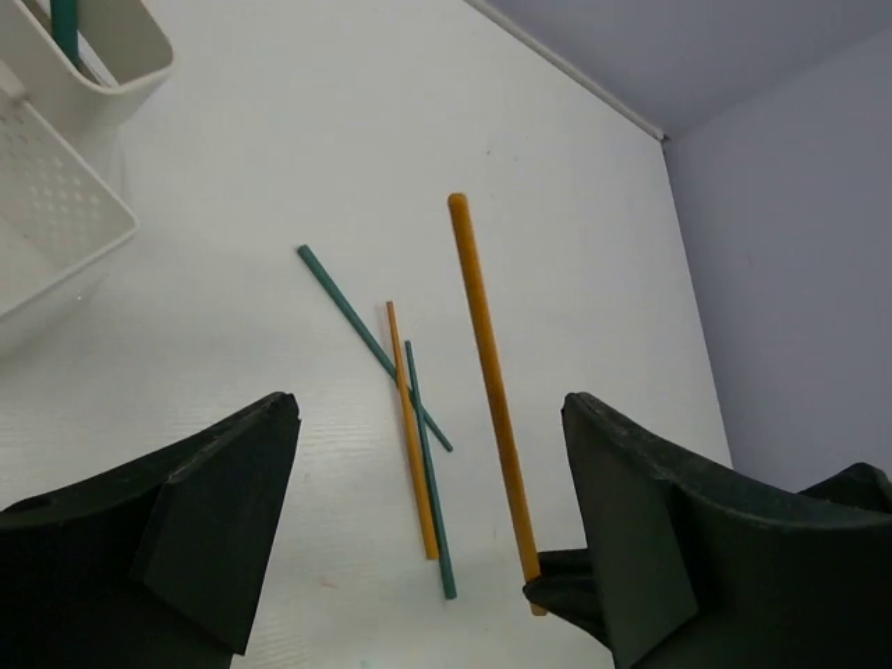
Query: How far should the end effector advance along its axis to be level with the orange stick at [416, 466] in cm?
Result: 9.6 centimetres
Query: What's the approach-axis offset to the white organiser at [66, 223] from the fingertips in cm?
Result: 10.4 centimetres
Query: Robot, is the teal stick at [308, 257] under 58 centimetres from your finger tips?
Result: yes
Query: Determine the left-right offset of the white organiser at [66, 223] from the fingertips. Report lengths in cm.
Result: 15.8 centimetres left
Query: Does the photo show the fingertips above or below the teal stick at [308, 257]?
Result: below
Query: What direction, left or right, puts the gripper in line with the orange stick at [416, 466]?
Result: left
